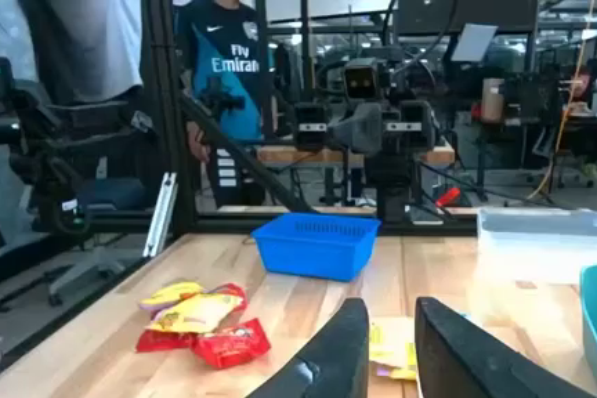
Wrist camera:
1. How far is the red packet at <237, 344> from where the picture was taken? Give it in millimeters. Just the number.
423
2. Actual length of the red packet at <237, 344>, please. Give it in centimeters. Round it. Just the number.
6
